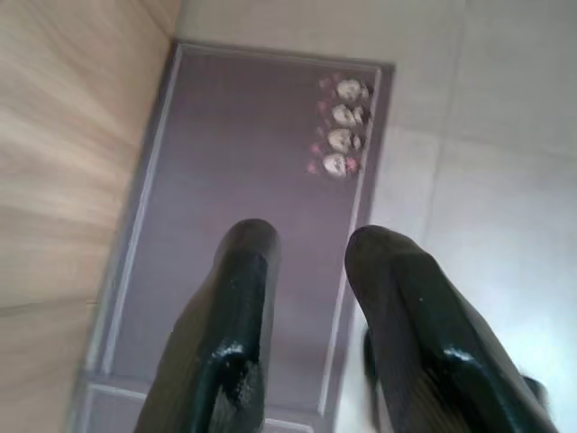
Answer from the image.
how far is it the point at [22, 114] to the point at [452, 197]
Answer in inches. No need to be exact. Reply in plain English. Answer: distance from the point at [22, 114] to the point at [452, 197] is roughly 26 in
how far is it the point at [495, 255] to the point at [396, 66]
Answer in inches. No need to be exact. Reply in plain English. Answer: distance from the point at [495, 255] to the point at [396, 66] is roughly 16 in
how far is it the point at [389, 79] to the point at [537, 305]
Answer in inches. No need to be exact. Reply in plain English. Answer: distance from the point at [389, 79] to the point at [537, 305] is roughly 19 in
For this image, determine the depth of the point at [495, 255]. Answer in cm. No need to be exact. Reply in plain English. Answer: Looking through the camera, the point at [495, 255] is about 65 cm away.
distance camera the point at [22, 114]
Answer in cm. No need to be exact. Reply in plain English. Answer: In camera coordinates, the point at [22, 114] has a depth of 43 cm.
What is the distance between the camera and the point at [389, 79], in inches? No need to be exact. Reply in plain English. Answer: Seen from the camera, the point at [389, 79] lies at a depth of 28 in.
